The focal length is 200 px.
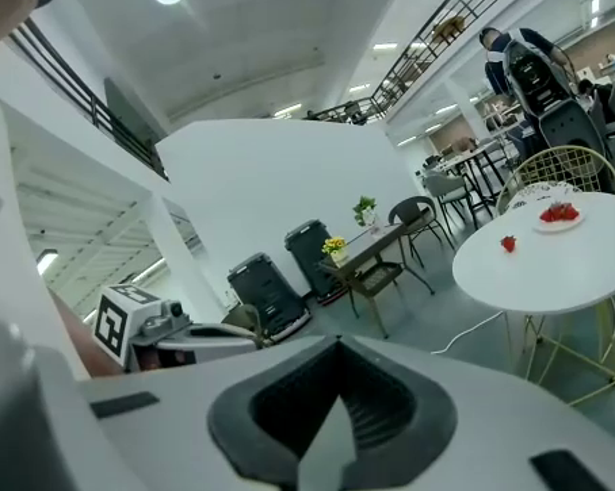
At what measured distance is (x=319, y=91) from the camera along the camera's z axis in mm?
6089

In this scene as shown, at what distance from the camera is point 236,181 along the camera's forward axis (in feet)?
10.537

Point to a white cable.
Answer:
(486,321)

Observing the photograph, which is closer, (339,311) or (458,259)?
(458,259)

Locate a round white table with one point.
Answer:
(588, 283)

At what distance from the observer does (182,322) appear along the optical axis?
0.241 m

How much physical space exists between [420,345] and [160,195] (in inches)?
128.49

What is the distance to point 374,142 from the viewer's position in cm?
365.3

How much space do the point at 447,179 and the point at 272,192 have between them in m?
2.518

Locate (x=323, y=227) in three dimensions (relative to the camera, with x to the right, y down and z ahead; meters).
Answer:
(0.208, -0.241, 2.783)

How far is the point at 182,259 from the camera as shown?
7.723ft

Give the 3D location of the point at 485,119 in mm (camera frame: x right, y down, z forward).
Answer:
(3855, -2860, 3057)

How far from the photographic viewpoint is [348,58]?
182.26 inches

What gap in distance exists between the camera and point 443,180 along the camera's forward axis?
193.0 centimetres

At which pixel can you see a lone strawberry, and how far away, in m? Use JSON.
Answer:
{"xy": [507, 242], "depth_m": 0.356}

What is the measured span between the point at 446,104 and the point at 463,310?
551.5 centimetres

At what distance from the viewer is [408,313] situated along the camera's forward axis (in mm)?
1507

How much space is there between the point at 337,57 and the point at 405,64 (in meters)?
2.060

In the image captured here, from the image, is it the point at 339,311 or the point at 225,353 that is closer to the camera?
the point at 225,353

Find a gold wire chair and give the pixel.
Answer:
(558, 173)

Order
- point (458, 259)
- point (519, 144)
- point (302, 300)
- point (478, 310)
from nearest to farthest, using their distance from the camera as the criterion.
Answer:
point (458, 259) < point (478, 310) < point (519, 144) < point (302, 300)
